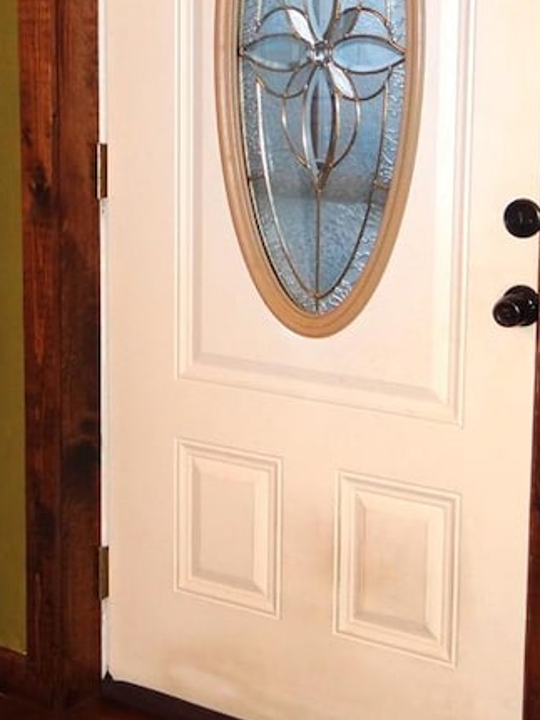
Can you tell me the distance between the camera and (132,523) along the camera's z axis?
2856 millimetres

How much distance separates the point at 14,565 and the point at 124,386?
1.41 feet

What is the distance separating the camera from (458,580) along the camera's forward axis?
2.47m

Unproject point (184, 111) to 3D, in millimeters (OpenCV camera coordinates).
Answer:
(-152, -446, 2600)

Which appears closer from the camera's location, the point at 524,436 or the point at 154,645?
the point at 524,436

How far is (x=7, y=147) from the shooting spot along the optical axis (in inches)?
107

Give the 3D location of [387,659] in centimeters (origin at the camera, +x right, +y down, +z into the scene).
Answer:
(20, 51, 258)

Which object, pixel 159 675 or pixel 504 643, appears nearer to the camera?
pixel 504 643

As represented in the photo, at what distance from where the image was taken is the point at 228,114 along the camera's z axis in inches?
100

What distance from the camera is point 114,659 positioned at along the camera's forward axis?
2.94 m

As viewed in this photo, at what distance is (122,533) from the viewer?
2.87 m

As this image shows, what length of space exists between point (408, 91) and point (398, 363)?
45 centimetres

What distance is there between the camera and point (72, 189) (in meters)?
2.69

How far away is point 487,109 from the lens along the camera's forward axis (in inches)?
90.6

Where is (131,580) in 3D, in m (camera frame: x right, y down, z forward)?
(-0.27, 0.43, 2.88)

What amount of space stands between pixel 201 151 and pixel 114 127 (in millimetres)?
209

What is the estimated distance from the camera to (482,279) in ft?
7.73

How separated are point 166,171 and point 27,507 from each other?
708 millimetres

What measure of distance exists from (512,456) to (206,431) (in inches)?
23.9

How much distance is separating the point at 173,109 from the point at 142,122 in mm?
78
